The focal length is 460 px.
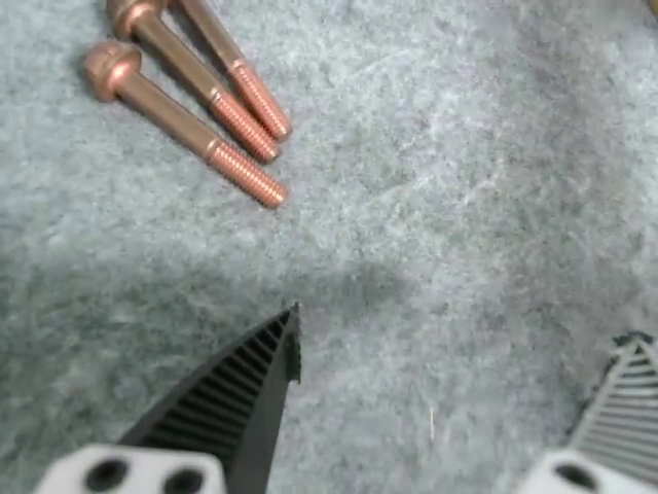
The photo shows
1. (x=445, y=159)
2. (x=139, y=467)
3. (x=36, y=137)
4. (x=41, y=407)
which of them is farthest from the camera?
(x=445, y=159)

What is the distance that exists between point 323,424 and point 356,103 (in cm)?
12.1

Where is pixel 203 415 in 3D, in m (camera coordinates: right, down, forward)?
(-0.025, 0.033, 0.091)

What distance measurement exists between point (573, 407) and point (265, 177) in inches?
5.34

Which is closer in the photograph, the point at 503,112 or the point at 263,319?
the point at 263,319

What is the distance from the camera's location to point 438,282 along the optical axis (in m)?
0.170

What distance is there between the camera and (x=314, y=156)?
17.4 centimetres

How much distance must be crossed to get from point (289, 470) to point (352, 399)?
0.091 ft

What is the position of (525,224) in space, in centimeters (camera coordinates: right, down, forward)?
(8.0, -0.8, 19.0)

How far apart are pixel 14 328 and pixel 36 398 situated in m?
0.021

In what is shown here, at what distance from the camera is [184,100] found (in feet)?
0.548

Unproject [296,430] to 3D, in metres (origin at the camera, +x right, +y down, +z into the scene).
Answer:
(-0.010, 0.056, 0.141)

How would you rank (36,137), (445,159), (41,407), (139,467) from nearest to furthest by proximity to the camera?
(139,467), (41,407), (36,137), (445,159)

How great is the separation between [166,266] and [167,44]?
3.05 inches

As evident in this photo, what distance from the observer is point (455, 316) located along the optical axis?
0.167m

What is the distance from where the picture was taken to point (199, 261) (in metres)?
0.150

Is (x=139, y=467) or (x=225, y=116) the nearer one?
(x=139, y=467)

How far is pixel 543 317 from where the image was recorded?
177mm

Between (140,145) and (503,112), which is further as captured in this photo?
(503,112)

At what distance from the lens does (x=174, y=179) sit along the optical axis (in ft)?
0.513

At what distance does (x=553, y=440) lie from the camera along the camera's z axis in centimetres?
15.9

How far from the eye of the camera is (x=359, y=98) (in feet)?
0.618

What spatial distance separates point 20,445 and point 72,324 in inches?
1.30
